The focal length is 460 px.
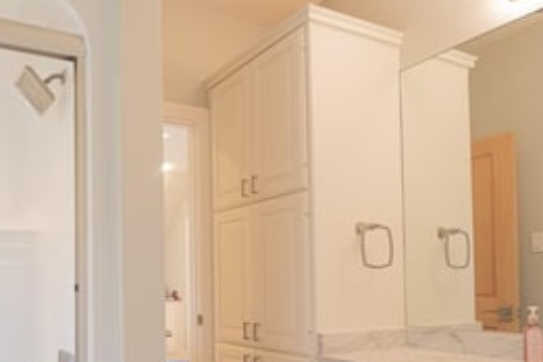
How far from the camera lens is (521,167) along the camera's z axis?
2.39 meters

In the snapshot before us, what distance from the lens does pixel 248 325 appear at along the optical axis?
2.44m

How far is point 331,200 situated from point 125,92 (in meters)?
1.16

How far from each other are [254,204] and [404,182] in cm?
72

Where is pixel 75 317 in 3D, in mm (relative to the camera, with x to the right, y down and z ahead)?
(-646, 448, 1375)

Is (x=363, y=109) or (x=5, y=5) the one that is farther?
(x=363, y=109)

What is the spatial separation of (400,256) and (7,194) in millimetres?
1982

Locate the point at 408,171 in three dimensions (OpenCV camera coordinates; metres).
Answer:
(0.60, 0.00, 2.65)

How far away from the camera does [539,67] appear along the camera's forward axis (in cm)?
240

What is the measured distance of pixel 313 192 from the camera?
2.27 meters

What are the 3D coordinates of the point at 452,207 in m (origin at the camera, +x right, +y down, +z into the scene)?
(0.75, 0.16, 2.50)

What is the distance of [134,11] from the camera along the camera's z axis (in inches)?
61.8

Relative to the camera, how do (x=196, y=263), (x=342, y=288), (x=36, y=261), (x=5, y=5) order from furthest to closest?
(x=196, y=263)
(x=342, y=288)
(x=36, y=261)
(x=5, y=5)

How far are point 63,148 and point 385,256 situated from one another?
161 centimetres

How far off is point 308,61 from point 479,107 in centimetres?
77

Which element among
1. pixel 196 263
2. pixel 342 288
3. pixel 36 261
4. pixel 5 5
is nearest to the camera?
pixel 5 5

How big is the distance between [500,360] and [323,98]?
4.38ft

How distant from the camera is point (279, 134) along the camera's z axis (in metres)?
2.45

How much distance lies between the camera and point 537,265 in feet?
7.43

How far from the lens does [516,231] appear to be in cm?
235

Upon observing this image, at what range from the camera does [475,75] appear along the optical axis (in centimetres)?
255

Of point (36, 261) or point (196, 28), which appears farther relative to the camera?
point (196, 28)

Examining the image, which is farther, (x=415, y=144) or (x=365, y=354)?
(x=415, y=144)
